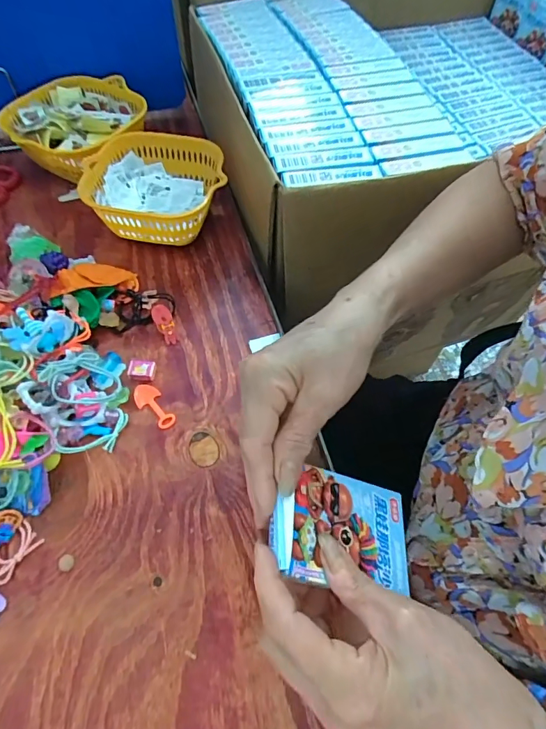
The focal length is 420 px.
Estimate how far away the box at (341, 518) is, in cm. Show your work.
Edge pixels: (268, 530), (404, 530)
Actual span ≈ 8.4 cm
Span in the image = 404 − 268 = 136 px
Distance = focal length × actual span ÷ span in the image = 420 × 8.4 ÷ 136 = 25.9 cm
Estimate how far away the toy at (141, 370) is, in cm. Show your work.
Edge pixels: (127, 370), (155, 370)
Actual span ≈ 2.5 cm
Span in the image = 155 − 127 = 28 px
Distance = focal length × actual span ÷ span in the image = 420 × 2.5 ÷ 28 = 37.5 cm
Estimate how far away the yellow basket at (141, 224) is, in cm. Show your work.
Edge pixels: (77, 184), (226, 184)
Actual span ≈ 16.5 cm
Span in the image = 226 − 77 = 149 px
Distance = focal length × actual span ÷ span in the image = 420 × 16.5 ÷ 149 = 46.5 cm
